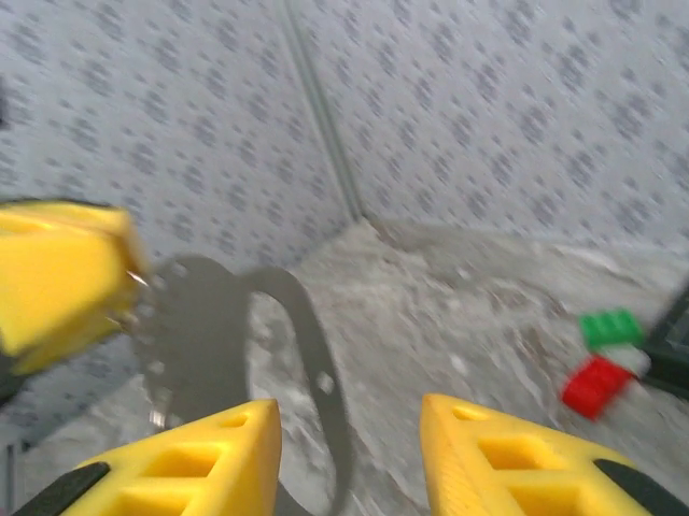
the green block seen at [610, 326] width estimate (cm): 3.6
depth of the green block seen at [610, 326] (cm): 41.4
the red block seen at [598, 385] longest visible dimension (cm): 5.7
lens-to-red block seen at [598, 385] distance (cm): 36.3
